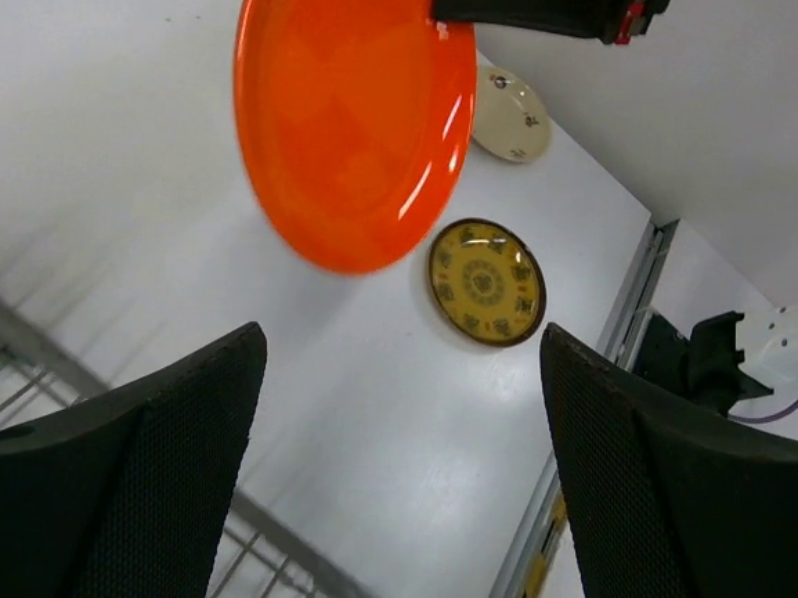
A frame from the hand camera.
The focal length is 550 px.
Query: Image question: is the yellow plate at (x=486, y=278) up or down from the orange plate at (x=354, y=86)? Return JSON.
Result: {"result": "down"}
Query: Is the yellow plate at (x=486, y=278) narrow enough to fit between fingers with a 320 millimeters opening? Return JSON.
Result: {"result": true}
Query: The yellow plate at (x=486, y=278) stays put; if you carried the orange plate at (x=354, y=86) there, would you move it right or left across the image? Return JSON.
Result: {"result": "right"}
Query: If the robot picked up the orange plate at (x=354, y=86) and set it down at the yellow plate at (x=486, y=278), would the object move farther from the camera or closer to the camera? Return JSON.
Result: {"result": "farther"}
